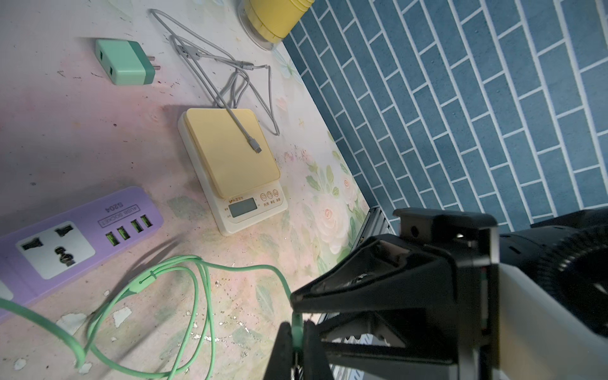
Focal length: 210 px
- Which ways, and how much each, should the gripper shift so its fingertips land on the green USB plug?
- 20.6 centimetres to the left; 11.7 centimetres up; 23.6 centimetres forward
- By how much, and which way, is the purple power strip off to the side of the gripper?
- 17.8 centimetres to the left
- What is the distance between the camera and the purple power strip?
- 18.9 centimetres
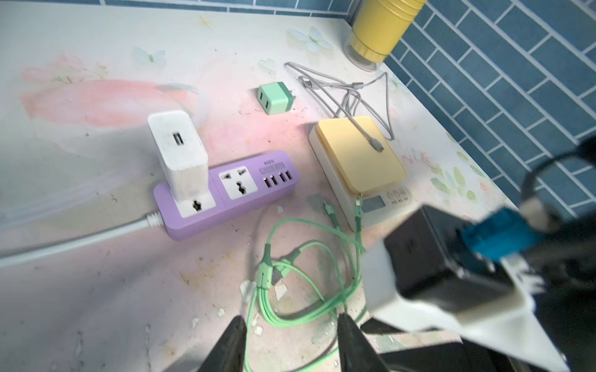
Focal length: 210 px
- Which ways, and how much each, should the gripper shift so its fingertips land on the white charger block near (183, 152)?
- 8.7 centimetres to the left; 4.3 centimetres up; 10.3 centimetres forward
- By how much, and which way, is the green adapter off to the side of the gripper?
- 2.7 centimetres to the left
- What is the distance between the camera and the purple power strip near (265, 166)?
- 25.6 centimetres
